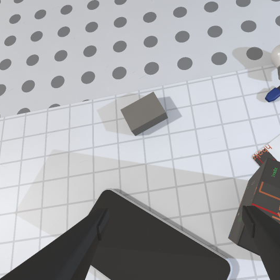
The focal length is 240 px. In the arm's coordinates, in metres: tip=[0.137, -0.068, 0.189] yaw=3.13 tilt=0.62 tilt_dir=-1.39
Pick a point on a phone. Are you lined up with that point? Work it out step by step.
Phone: pixel (151, 246)
Going straight down, the gripper lands at: (193, 219)
Offset right in the picture: about -0.044 m
Offset up in the picture: about -0.026 m
Picture right, in the arm's axes = (cos(yaw), sin(yaw)) = (cos(3.13), sin(3.13)) = (-1.000, 0.012)
Picture up, in the arm's axes = (-sin(yaw), cos(yaw)) = (-0.012, -1.000)
Move = offset right * picture right + offset up * picture up = -0.044 * (-1.000, 0.012) + (-0.026) * (-0.012, -1.000) = (0.044, 0.025) m
Target = tip + move = (0.137, -0.068) + (0.044, 0.025) = (0.181, -0.043) m
Distance to move = sqrt(0.044^2 + 0.025^2) = 0.051 m
Lined up (within 0.02 m)? 0.051 >= 0.02, so no
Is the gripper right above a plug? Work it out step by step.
Plug: pixel (274, 94)
Going straight down, the gripper lands at: (193, 219)
Offset right in the picture: about 0.101 m
Offset up in the picture: about 0.136 m
Picture right, in the arm's axes = (cos(yaw), sin(yaw)) = (cos(3.13), sin(3.13)) = (-1.000, 0.012)
Picture up, in the arm's axes = (-sin(yaw), cos(yaw)) = (-0.012, -1.000)
Move = offset right * picture right + offset up * picture up = 0.101 * (-1.000, 0.012) + 0.136 * (-0.012, -1.000) = (-0.103, -0.135) m
Target = tip + move = (0.137, -0.068) + (-0.103, -0.135) = (0.034, -0.203) m
Distance to move = sqrt((-0.103)^2 + (-0.135)^2) = 0.170 m
Lined up (within 0.02 m)? 0.170 >= 0.02, so no
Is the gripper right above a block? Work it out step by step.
Block: pixel (144, 113)
Going straight down, the gripper lands at: (193, 219)
Offset right in the picture: about -0.051 m
Offset up in the picture: about 0.119 m
Picture right, in the arm's axes = (cos(yaw), sin(yaw)) = (cos(3.13), sin(3.13)) = (-1.000, 0.012)
Picture up, in the arm's axes = (-sin(yaw), cos(yaw)) = (-0.012, -1.000)
Move = offset right * picture right + offset up * picture up = -0.051 * (-1.000, 0.012) + 0.119 * (-0.012, -1.000) = (0.050, -0.120) m
Target = tip + move = (0.137, -0.068) + (0.050, -0.120) = (0.187, -0.188) m
Distance to move = sqrt(0.050^2 + (-0.120)^2) = 0.130 m
Lined up (within 0.02 m)? 0.130 >= 0.02, so no
